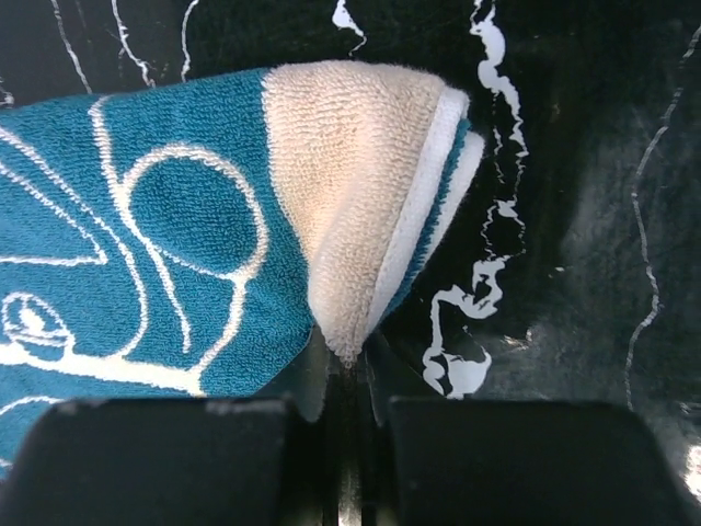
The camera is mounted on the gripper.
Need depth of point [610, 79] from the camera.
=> 106mm.
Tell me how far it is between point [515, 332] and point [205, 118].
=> 114mm.
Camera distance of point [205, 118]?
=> 118mm.
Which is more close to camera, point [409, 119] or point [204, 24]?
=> Point [409, 119].
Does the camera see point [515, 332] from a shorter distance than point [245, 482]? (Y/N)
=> N.
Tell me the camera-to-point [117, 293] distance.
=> 152mm.
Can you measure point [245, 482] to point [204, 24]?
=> 143mm.
